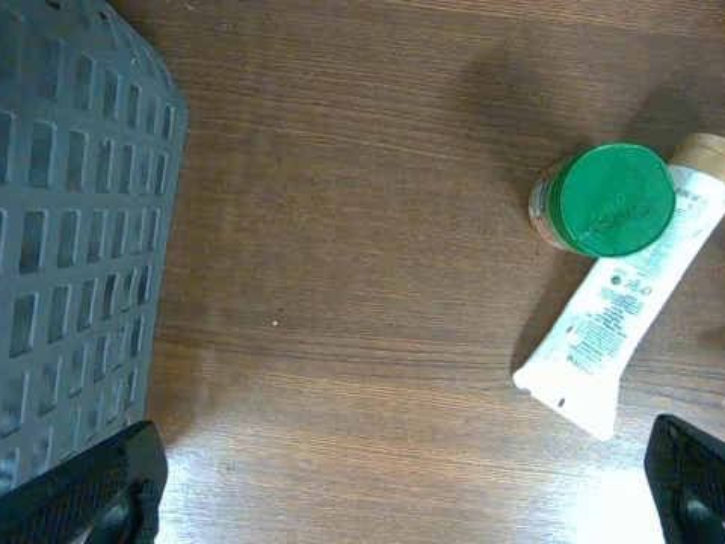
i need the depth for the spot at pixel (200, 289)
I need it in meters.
The depth is 0.385 m.
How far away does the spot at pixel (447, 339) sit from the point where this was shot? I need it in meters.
It's 0.367 m away.
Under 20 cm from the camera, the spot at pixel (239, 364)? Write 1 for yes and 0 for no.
0
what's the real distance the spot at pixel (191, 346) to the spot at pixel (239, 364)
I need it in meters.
My estimate is 0.040 m.
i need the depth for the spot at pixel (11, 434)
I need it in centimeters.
Looks like 22.9 cm.
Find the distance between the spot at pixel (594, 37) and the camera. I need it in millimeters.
It's 333 mm away.
